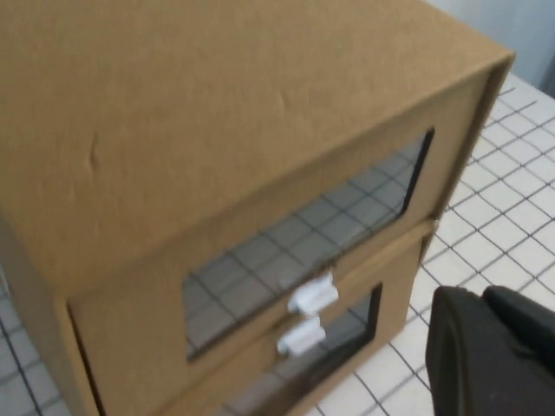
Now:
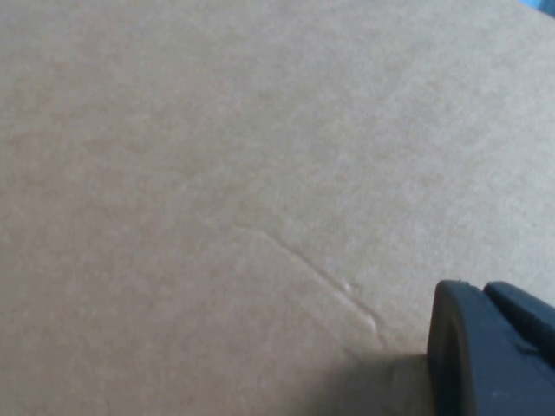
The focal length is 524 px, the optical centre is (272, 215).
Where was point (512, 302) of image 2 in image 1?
on the gripper
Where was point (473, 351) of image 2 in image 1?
on the gripper
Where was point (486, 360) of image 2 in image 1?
on the gripper
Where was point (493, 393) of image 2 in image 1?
on the gripper
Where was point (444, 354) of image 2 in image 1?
on the gripper
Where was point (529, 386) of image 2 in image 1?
on the gripper
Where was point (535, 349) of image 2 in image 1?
on the gripper
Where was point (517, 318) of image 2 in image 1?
on the gripper
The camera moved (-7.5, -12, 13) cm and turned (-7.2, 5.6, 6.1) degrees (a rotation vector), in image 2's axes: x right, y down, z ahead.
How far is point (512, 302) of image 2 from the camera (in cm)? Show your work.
Match in image 1: it moves with the camera, so can't triangulate
Depth by eye ≈ 10.5 cm
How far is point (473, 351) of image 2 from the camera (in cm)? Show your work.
Match in image 1: it moves with the camera, so can't triangulate
Depth by eye ≈ 8.8 cm
